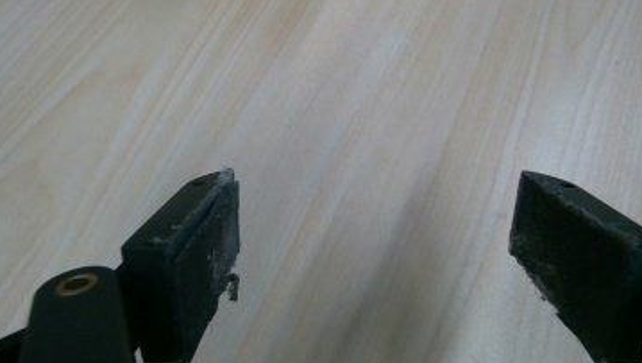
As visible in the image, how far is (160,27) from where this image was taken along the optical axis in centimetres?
17.9

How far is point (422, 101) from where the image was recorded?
0.16 metres

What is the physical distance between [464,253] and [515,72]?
0.276 feet

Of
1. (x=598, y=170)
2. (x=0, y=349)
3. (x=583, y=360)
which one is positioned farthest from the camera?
(x=598, y=170)

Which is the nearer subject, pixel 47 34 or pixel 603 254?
pixel 603 254

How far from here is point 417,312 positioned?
136 millimetres

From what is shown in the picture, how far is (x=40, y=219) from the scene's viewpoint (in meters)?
0.15

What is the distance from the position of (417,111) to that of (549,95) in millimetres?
58

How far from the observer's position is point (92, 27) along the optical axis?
0.590 ft

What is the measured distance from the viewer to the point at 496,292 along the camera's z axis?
0.449ft

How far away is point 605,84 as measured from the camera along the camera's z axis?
0.16 meters

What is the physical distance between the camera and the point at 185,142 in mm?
160

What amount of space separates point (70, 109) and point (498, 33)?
0.622 feet

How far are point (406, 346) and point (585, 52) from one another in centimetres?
14.9

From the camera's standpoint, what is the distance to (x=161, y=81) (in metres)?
0.17

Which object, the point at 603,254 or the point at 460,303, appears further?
the point at 460,303

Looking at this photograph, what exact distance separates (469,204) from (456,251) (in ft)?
0.06

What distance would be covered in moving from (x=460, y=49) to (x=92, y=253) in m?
0.17

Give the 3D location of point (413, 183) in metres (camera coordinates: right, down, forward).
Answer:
(0.037, 0.001, 0.151)

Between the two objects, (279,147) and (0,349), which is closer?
(0,349)

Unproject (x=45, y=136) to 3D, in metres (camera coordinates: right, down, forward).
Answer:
(-0.112, -0.018, 0.163)

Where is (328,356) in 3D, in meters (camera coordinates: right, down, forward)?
(0.003, 0.059, 0.133)

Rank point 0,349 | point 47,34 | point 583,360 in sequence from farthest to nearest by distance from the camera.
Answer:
point 47,34 > point 583,360 > point 0,349
